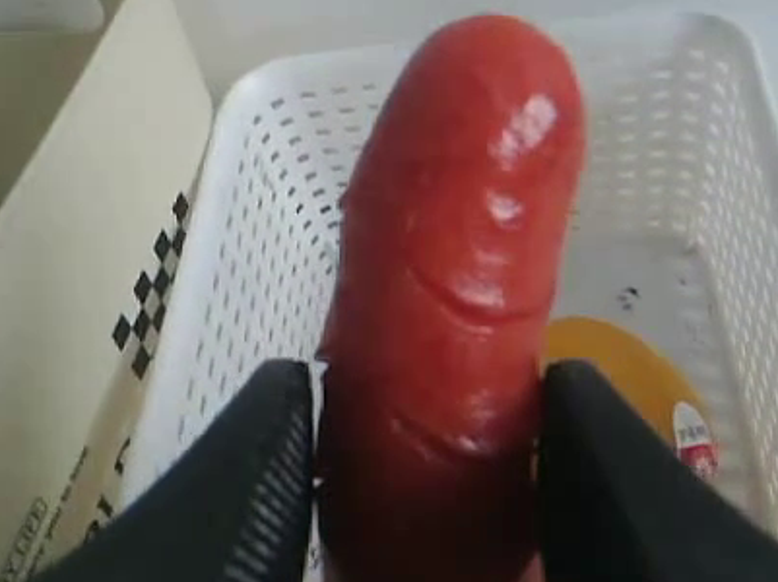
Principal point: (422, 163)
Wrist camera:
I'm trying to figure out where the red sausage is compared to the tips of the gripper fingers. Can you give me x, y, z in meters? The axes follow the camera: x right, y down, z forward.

(0.002, -0.023, -0.020)

